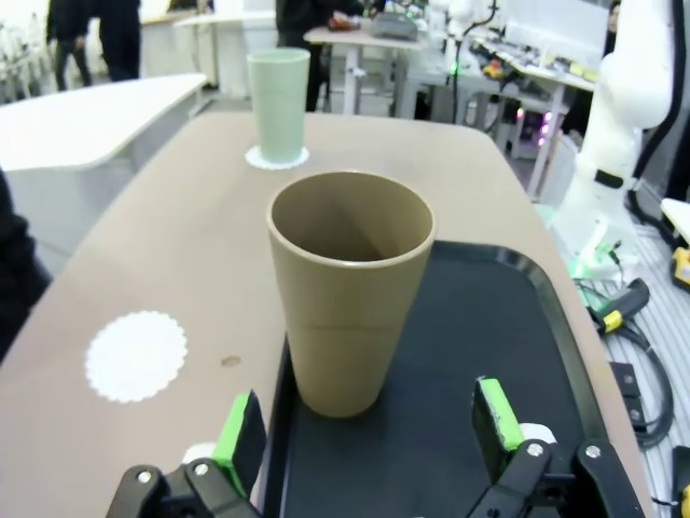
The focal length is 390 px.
Is it the case that the bare coaster @ (x=137, y=355) lies farther from the camera than pixel (x=239, y=298)?
no

What is the depth value of pixel (x=210, y=25)? Tell me briefly.
The depth of pixel (x=210, y=25) is 3060 mm.

closer one? pixel (x=512, y=290) / pixel (x=17, y=321)
Tell me briefly.
Of pixel (x=512, y=290) and pixel (x=17, y=321), the camera is closer to pixel (x=512, y=290).

Which one's nearer, pixel (x=327, y=147) or pixel (x=493, y=311)? Tell me briefly.
Between pixel (x=493, y=311) and pixel (x=327, y=147), the nearer to the camera turns out to be pixel (x=493, y=311).

For this image, determine the depth of pixel (x=653, y=407). Tell me briefly.
The depth of pixel (x=653, y=407) is 419 mm.

Measure the straight-line distance from pixel (x=327, y=147) to the bare coaster @ (x=137, y=355). Tell me briefly.
The estimated distance from the bare coaster @ (x=137, y=355) to pixel (x=327, y=147) is 443 mm.

